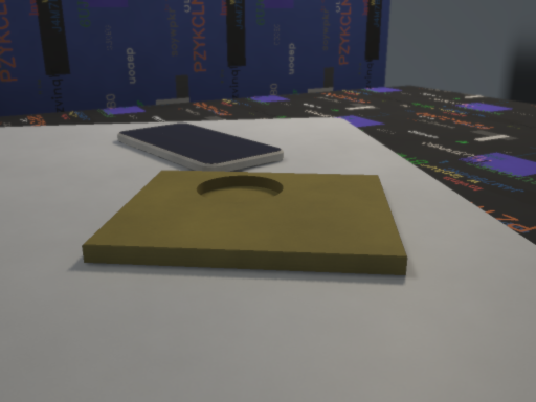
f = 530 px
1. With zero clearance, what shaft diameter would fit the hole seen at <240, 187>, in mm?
52
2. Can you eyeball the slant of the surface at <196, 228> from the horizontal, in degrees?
0
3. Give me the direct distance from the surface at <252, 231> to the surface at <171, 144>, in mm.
200
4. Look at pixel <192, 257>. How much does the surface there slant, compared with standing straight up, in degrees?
0
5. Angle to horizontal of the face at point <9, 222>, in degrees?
0
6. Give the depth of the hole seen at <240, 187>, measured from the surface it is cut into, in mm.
7
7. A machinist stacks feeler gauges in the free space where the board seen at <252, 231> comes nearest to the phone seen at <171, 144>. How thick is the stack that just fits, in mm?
19
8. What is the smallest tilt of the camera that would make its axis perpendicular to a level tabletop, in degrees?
71
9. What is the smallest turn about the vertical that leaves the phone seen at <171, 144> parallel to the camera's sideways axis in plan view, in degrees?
50
